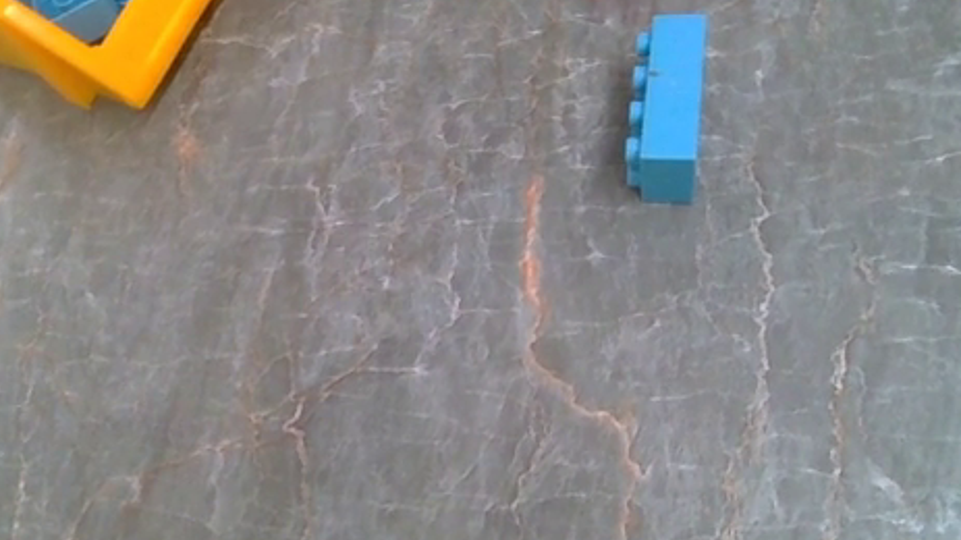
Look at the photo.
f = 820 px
Q: Suppose I mirror this picture across its vertical axis. Would the blue lego located at <667, 104> then appear on the right or left?
A: left
Q: Hooking the orange-yellow bin located at <42, 36> and towing it leftward across the picture would take it which way, toward the centre or away from the centre?
A: away from the centre
